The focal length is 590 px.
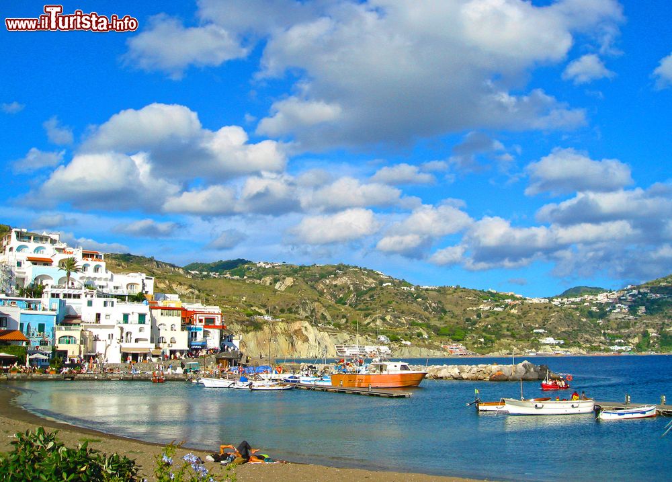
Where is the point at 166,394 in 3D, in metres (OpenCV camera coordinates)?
(-15.89, 14.47, 55.78)

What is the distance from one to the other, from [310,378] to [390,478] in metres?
53.6

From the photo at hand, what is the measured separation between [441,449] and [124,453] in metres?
15.4

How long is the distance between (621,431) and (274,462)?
2407 centimetres

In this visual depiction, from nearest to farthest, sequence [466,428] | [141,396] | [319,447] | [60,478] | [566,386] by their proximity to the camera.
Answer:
[60,478]
[319,447]
[466,428]
[141,396]
[566,386]

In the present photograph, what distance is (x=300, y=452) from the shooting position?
27875mm

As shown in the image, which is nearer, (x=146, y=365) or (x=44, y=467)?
(x=44, y=467)

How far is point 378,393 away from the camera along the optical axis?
6128 centimetres

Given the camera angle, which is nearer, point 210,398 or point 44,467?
point 44,467

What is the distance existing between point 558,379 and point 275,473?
221 feet

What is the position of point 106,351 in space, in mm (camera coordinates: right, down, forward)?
(-30828, 14805, 79688)

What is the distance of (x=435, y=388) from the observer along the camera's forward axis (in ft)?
232

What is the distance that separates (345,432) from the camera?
3512 centimetres

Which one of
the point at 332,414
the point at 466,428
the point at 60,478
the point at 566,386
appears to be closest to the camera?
the point at 60,478

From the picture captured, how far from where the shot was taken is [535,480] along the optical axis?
912 inches

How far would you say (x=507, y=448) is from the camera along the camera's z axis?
100ft

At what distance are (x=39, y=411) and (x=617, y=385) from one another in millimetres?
67031

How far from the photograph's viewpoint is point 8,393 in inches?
1944

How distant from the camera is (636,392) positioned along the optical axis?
66.2 metres

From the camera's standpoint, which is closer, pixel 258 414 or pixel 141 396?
pixel 258 414

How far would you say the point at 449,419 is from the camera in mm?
42219

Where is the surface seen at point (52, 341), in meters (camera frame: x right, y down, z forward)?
(-35.87, 12.68, 75.12)

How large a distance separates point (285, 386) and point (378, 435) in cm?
3567
